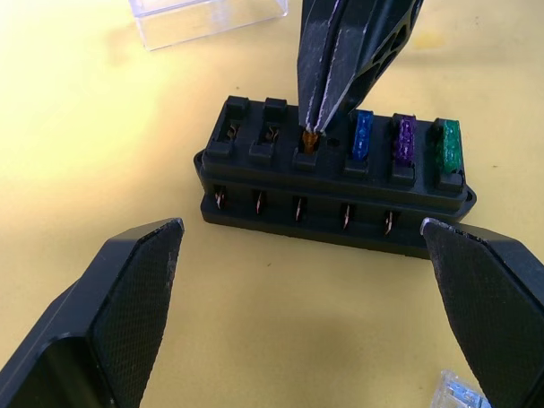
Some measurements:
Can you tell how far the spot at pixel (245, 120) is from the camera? 0.134m
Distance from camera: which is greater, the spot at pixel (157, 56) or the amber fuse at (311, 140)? the spot at pixel (157, 56)
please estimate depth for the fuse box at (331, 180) 0.119m
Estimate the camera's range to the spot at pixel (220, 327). 0.118m
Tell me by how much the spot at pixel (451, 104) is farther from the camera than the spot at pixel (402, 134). 0.051m
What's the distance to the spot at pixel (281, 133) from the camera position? 0.129m
